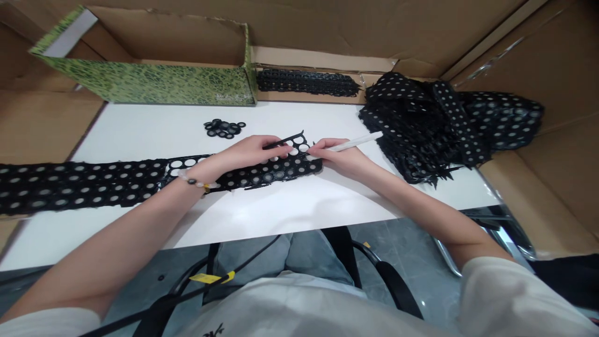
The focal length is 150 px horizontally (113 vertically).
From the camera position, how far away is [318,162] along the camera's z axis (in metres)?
0.290

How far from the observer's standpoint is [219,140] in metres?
0.323

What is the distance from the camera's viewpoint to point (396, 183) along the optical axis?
0.814 ft

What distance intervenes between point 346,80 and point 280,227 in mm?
558

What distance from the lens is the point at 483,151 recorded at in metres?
0.363

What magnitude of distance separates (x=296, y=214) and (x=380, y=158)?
254mm

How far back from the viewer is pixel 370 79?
50.3 centimetres

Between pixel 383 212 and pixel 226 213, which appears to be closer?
pixel 226 213

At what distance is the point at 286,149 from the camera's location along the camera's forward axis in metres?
0.260

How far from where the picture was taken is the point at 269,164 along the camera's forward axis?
30.0cm

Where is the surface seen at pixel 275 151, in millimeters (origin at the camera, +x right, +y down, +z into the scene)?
(-50, -35, 255)

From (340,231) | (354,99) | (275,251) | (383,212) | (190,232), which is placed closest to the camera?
(190,232)

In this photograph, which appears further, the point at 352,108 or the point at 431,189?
the point at 352,108

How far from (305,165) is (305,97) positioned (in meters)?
0.280

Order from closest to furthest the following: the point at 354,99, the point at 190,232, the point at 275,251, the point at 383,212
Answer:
the point at 190,232 < the point at 383,212 < the point at 275,251 < the point at 354,99

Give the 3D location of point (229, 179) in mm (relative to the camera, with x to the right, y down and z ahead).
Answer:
(-142, 31, 282)

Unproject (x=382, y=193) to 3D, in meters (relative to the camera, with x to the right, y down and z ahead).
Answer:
(0.145, 0.067, 0.283)

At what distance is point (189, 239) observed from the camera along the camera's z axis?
235mm

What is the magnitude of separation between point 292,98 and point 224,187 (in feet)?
1.135

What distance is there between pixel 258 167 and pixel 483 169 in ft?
1.772

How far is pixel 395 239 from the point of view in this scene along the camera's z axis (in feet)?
3.282

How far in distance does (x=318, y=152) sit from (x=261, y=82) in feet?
1.150

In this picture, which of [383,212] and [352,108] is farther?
[352,108]
